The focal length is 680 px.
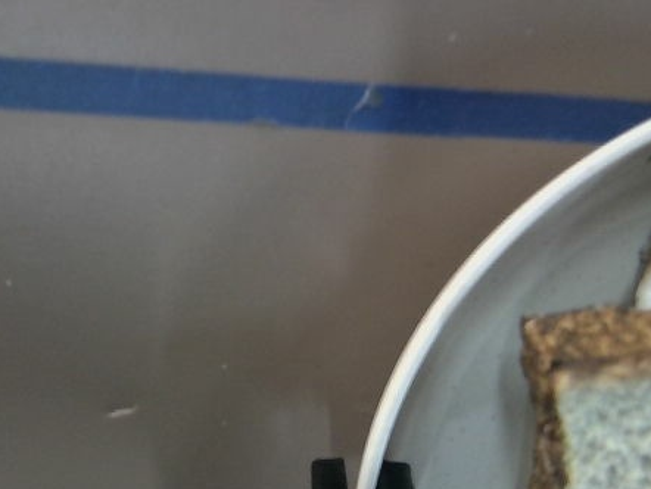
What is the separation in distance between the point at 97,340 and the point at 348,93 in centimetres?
7.7

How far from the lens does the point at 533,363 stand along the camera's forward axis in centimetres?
12.2

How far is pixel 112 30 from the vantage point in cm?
13.1

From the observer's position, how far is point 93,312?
149mm

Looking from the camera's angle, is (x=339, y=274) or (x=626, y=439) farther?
(x=339, y=274)

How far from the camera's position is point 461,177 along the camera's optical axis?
0.151 meters

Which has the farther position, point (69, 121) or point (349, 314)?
point (349, 314)

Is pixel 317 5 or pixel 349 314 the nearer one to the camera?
pixel 317 5

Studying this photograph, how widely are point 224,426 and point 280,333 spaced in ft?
0.091

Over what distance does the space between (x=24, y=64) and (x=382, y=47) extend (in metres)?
0.070

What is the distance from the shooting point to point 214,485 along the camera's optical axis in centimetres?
16.7

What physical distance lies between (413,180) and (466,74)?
0.024 m

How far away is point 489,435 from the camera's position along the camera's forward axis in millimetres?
161

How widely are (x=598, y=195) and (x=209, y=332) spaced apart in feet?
0.288

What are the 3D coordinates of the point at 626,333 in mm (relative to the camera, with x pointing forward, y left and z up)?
(120, -52, -16)

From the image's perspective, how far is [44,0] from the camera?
128 millimetres

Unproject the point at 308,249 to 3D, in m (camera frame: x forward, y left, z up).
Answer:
(0.151, 0.004, -0.001)

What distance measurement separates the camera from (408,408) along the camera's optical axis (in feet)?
0.500

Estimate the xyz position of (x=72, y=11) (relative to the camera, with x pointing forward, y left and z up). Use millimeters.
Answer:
(129, 48, 44)

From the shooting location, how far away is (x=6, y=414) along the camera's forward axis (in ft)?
0.503
